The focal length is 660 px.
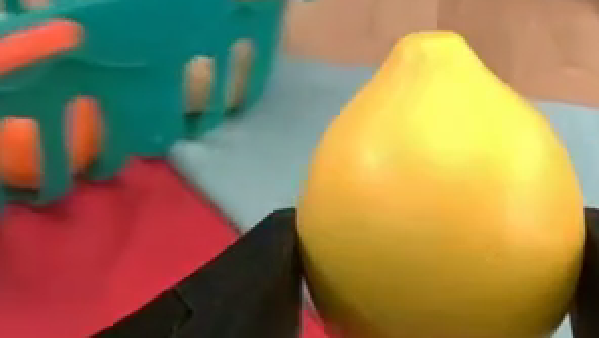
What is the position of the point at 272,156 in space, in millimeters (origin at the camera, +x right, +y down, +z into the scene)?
(-12, -6, 324)

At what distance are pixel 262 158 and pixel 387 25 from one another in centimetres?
18.7

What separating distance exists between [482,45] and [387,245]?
0.401m

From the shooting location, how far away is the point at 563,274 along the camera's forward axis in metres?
0.086

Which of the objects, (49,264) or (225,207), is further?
(225,207)

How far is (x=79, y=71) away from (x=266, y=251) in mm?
170

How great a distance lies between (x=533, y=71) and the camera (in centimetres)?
43.1

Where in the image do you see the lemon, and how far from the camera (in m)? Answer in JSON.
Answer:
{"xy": [444, 223], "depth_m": 0.083}

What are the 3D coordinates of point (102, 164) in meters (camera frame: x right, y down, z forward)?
(-0.080, -0.002, 0.283)

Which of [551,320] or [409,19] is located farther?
[409,19]

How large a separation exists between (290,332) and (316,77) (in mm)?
302

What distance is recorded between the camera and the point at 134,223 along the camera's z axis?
11.00 inches

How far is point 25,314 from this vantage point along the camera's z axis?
240 mm

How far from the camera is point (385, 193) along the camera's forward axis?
0.086 m

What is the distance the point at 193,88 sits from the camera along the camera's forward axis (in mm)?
290

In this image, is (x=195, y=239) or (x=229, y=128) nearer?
(x=195, y=239)

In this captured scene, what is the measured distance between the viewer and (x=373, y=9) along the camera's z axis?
1.567ft

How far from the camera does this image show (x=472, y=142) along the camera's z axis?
8.3 centimetres
